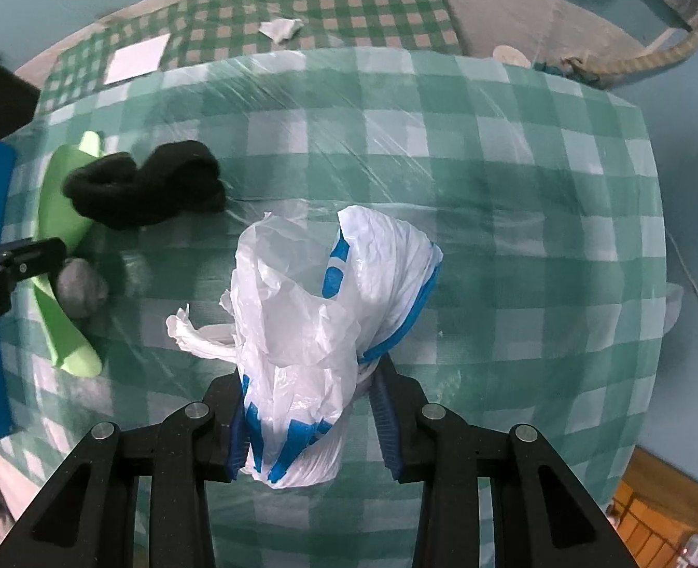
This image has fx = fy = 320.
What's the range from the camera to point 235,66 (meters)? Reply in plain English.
Point 235,66 sits 0.166 m from the camera.
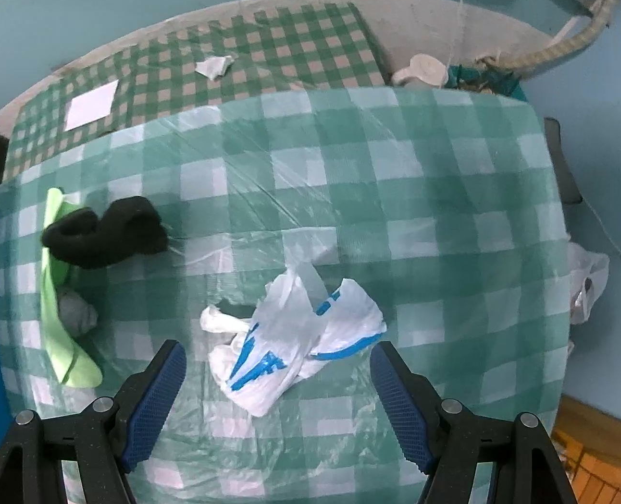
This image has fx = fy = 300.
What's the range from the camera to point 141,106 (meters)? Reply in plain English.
Point 141,106 sits 0.548 m from the camera.
